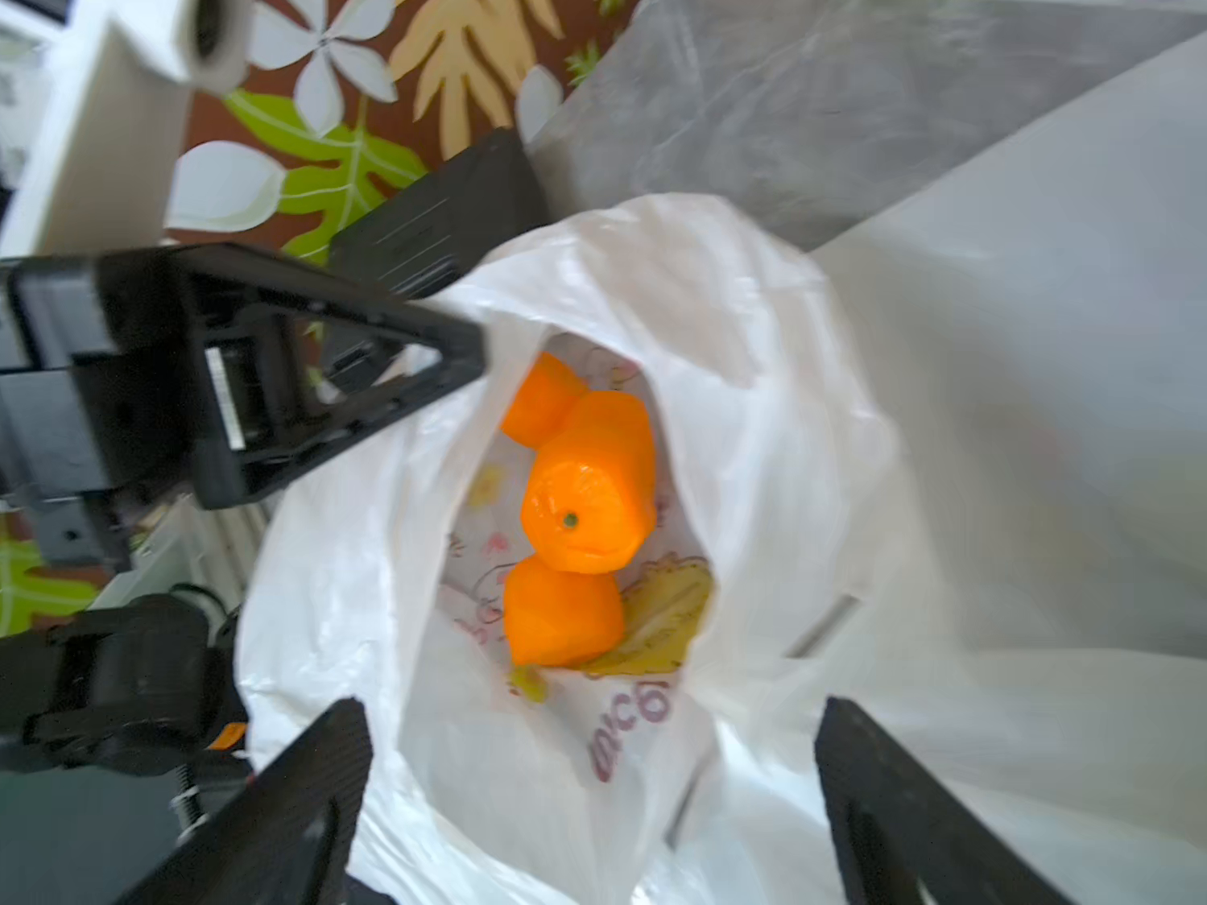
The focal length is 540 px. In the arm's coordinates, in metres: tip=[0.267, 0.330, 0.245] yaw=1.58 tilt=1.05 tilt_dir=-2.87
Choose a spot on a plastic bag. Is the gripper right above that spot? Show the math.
Plastic bag: pixel (741, 316)
Spot straight below the gripper: (730, 746)
Gap right in the image ≈ 0.031 m
Gap up in the image ≈ 0.113 m
Image right, in the arm's axes = (cos(yaw), sin(yaw)) = (cos(1.58), sin(1.58)) = (-0.009, 1.000)
Image up, in the arm's axes = (-sin(yaw), cos(yaw)) = (-1.000, -0.009)
Move = gap right × image right + gap up × image up = 0.031 × (-0.009, 1.000) + 0.113 × (-1.000, -0.009) = (-0.113, 0.030) m
Goal = tip + move = (0.267, 0.330) + (-0.113, 0.030) = (0.154, 0.360) m
Length of the move = √((-0.113)² + 0.030²) = 0.117 m
Lined up (within 0.02 m)? 0.117 ≥ 0.02, so no
